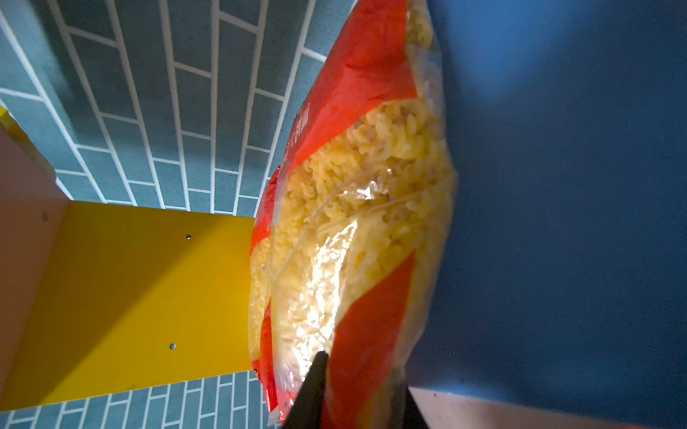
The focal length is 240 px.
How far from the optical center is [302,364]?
0.344 feet

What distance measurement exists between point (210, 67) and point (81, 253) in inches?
9.64

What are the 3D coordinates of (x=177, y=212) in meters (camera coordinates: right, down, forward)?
(-0.238, -0.015, 0.334)

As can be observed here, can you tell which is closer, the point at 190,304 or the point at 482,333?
the point at 482,333

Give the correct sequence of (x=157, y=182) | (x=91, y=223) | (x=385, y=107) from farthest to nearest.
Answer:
(x=157, y=182)
(x=91, y=223)
(x=385, y=107)

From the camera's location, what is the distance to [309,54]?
0.276 m

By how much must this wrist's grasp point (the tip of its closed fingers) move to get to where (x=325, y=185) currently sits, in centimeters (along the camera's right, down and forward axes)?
(-0.9, -6.6, 1.0)

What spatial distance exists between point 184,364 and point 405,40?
358 millimetres

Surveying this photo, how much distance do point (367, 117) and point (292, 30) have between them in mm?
236

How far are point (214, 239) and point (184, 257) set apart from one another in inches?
1.60

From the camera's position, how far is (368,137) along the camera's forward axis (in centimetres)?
8.9

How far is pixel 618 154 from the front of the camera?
0.060 metres

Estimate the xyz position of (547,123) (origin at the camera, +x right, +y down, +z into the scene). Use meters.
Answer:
(0.061, -0.029, 0.074)

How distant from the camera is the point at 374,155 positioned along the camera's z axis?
0.287 ft

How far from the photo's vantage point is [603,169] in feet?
0.206

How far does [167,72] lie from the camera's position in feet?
0.862

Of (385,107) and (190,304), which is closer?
(385,107)

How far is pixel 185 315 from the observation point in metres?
0.296

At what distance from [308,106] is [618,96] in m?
0.114

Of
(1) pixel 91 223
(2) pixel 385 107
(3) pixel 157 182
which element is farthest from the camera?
(3) pixel 157 182

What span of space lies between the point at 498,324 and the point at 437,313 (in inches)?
1.04

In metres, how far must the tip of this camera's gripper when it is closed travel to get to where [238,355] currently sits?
0.273

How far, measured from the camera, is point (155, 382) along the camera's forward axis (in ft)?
0.864

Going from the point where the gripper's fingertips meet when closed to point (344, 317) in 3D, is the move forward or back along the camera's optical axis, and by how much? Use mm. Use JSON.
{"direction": "back", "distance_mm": 19}

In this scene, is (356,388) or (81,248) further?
(81,248)

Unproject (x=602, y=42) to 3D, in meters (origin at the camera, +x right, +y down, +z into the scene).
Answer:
(0.068, -0.046, 0.065)

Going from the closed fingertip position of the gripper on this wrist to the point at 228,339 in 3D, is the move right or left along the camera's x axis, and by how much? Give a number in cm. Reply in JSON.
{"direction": "left", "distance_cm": 15.2}
